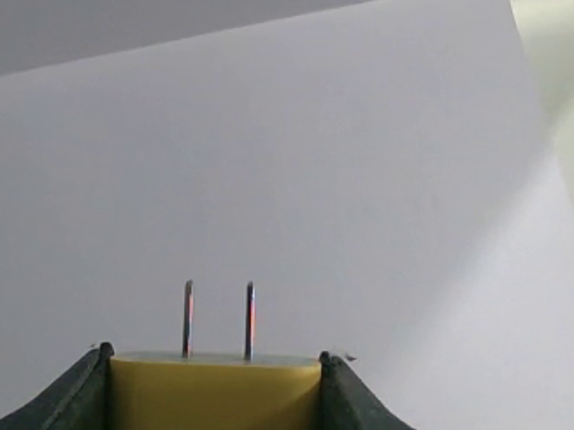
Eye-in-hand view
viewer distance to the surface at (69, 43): 77.0cm
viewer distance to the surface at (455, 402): 78.7cm
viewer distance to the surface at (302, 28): 87.8cm
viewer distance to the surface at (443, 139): 87.6cm
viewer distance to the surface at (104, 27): 76.4cm
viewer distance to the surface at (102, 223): 76.0cm
